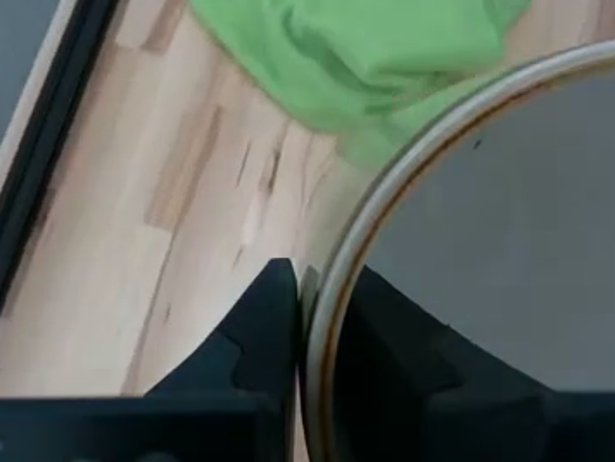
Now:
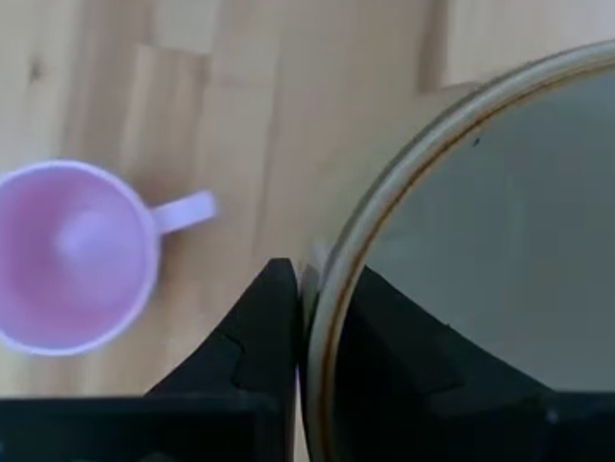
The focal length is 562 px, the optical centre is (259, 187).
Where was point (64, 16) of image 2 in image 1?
hidden
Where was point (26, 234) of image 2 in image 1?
hidden
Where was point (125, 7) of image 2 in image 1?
out of view
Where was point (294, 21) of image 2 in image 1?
out of view
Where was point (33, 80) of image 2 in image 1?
hidden
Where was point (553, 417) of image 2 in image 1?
on the gripper
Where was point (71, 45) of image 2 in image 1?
hidden
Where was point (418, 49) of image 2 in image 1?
out of view
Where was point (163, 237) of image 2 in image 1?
out of view
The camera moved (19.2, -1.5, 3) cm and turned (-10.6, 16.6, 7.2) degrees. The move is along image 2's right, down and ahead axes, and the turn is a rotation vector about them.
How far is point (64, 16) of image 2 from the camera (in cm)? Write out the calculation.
In image 1: hidden, so can't triangulate
Estimated depth: about 33.9 cm
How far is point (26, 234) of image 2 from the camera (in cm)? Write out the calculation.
In image 1: hidden, so can't triangulate
Estimated depth: about 29.7 cm
